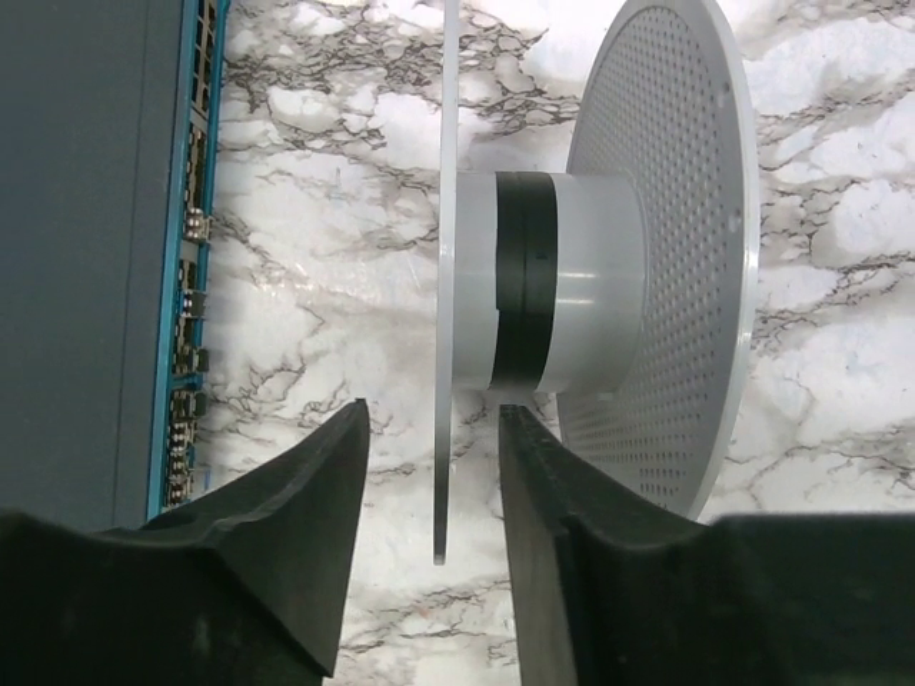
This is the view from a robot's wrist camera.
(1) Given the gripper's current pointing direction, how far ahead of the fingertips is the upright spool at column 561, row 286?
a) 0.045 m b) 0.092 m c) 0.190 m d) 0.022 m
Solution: a
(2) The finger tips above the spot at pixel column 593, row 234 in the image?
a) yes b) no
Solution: b
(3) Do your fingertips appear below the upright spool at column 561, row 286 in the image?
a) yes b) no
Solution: a
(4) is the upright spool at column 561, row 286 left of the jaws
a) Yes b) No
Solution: b
